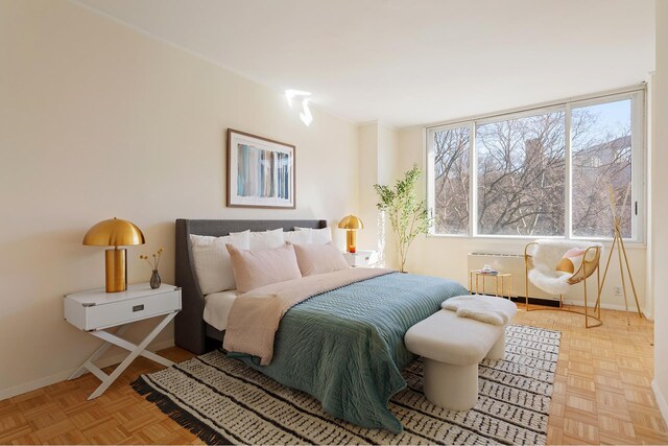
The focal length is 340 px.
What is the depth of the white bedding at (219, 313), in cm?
268.9
